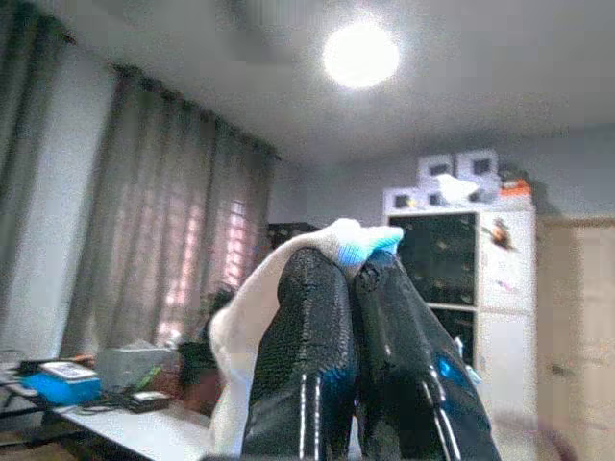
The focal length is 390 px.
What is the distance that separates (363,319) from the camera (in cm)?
7.1

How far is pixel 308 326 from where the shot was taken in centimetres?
6.5

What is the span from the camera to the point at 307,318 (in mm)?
66

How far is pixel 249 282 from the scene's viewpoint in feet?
0.376

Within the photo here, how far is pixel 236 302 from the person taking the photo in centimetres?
11.6

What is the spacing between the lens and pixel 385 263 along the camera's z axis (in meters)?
0.080

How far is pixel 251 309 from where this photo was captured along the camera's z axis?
11.2cm

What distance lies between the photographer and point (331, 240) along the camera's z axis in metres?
0.087

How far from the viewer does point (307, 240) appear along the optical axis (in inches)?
3.57

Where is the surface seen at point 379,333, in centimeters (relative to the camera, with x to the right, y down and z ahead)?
(1.2, 1.7, 6.6)
